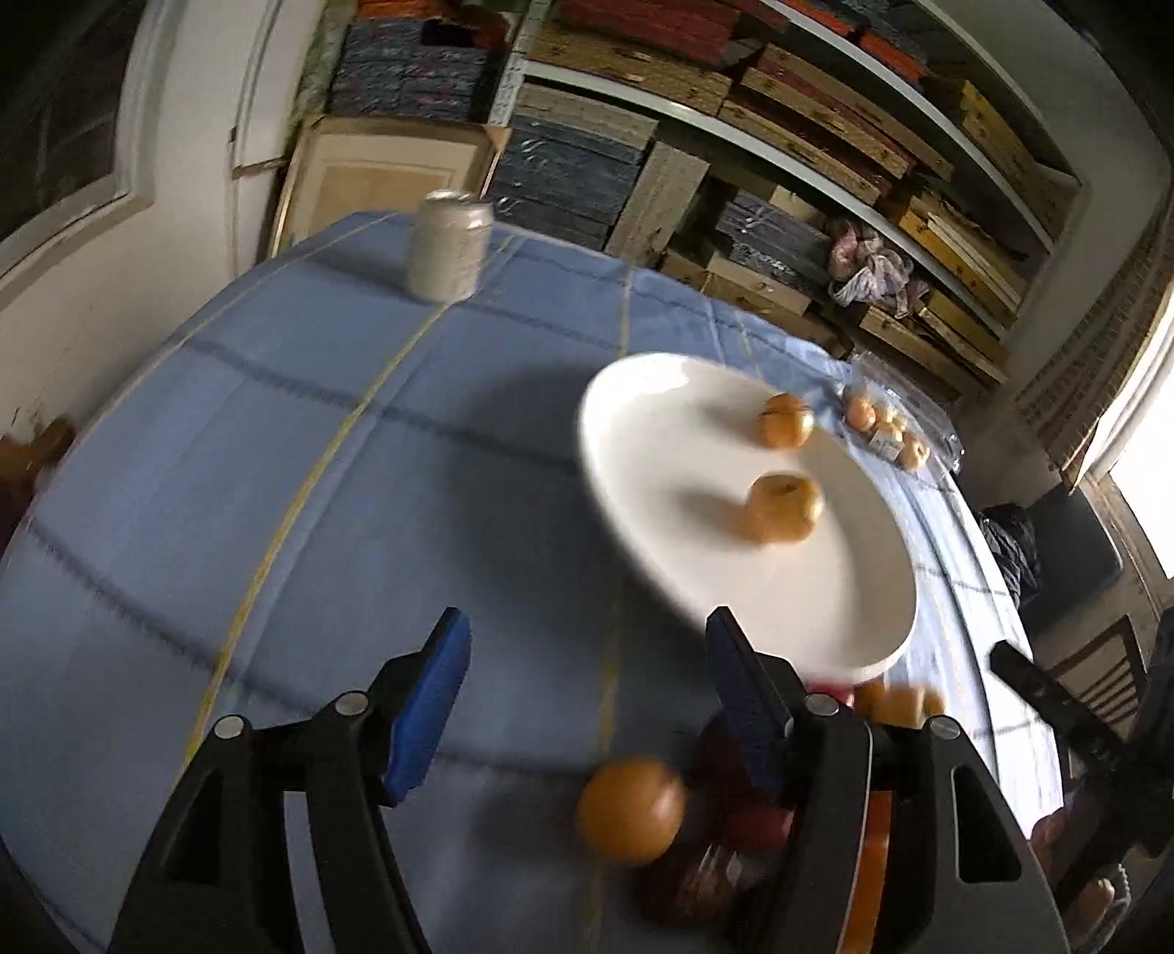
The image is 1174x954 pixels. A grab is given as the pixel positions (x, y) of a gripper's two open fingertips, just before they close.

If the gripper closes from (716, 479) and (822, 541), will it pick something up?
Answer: Yes

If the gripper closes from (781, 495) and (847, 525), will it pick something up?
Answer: No

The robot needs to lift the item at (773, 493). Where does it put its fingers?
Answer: [[726, 495], [813, 544]]

